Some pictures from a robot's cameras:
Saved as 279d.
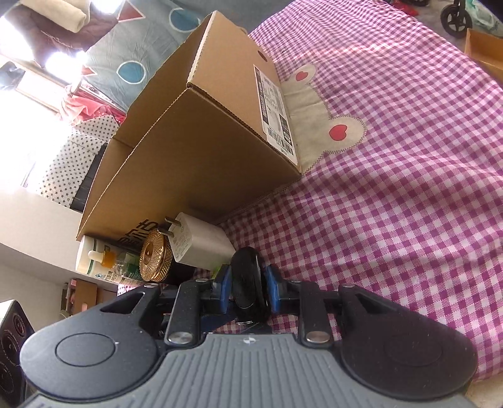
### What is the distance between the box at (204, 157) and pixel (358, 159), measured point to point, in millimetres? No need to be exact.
101 millimeters

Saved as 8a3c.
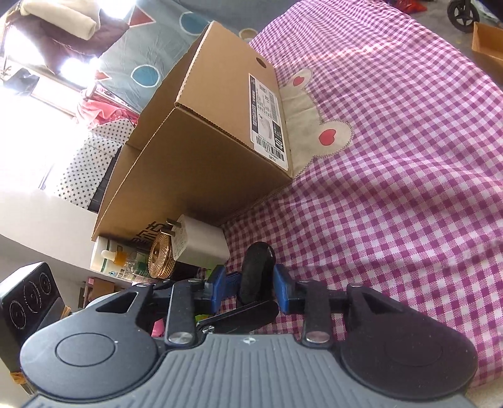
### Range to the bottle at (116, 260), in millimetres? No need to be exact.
250 millimeters

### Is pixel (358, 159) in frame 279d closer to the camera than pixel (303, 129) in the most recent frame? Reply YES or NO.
YES

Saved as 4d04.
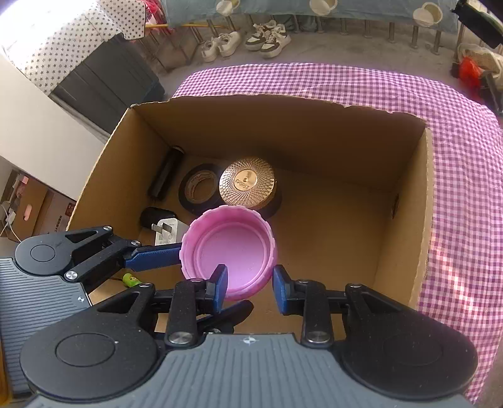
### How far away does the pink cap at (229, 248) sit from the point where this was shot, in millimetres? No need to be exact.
150 millimeters

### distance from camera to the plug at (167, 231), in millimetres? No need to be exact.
223 millimeters

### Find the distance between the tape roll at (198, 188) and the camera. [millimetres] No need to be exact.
279 millimeters

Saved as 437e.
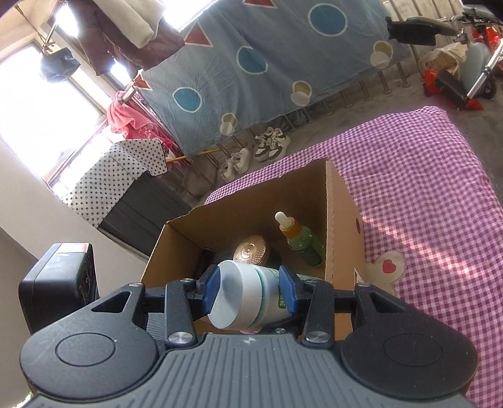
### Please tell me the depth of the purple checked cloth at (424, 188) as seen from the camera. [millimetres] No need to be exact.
229 millimeters

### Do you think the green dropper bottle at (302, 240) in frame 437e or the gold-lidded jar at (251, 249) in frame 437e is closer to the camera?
the green dropper bottle

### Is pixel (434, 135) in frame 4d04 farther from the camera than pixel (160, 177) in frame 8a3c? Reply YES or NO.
YES

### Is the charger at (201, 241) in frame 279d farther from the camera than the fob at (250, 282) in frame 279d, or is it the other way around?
the charger

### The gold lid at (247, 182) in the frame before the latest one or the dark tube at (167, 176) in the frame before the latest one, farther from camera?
the dark tube

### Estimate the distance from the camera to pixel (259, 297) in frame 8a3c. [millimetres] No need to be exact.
133 millimeters

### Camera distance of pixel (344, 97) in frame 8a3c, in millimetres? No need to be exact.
168 millimeters

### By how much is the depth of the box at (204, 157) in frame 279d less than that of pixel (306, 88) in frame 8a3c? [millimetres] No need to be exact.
64 millimeters

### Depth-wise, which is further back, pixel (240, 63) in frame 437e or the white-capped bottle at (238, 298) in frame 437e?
pixel (240, 63) in frame 437e

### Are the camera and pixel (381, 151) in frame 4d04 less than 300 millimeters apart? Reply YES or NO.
YES

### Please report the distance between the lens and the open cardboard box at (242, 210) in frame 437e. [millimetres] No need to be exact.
306 millimeters

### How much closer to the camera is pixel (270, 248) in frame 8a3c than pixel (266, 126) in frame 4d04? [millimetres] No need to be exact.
40 millimeters

